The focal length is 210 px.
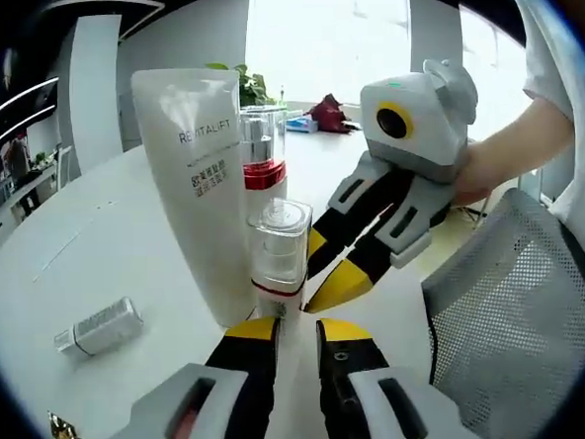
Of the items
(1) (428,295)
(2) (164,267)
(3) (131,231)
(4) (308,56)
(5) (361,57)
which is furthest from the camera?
(4) (308,56)

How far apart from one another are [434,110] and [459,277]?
0.180 metres

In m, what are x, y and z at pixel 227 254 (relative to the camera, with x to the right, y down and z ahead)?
(-0.033, 0.018, 0.102)

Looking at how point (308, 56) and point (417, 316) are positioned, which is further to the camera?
point (308, 56)

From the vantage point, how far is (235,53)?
179.8cm

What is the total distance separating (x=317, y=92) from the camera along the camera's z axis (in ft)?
6.526

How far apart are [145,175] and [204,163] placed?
557 mm

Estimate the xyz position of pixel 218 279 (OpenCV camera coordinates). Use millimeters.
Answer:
(-40, 32, 106)

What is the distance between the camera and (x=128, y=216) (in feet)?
1.001

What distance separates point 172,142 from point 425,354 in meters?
0.236

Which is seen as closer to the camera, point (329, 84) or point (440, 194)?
point (440, 194)

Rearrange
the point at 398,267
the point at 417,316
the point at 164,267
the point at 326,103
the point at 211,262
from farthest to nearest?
the point at 326,103 > the point at 164,267 > the point at 417,316 > the point at 398,267 > the point at 211,262

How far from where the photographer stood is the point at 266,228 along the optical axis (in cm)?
8.9

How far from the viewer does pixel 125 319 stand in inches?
5.01

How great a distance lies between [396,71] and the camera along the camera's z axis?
160.5 cm

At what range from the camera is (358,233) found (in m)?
0.166

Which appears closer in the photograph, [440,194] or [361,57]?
[440,194]

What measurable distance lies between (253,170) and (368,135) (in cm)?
9.1

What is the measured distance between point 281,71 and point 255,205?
2444mm

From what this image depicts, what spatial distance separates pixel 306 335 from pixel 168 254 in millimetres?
197

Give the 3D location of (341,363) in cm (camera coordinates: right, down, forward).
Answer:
(1.8, 5.3, 6.3)

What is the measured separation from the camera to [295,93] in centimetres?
204.2

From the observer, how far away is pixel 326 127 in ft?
3.259
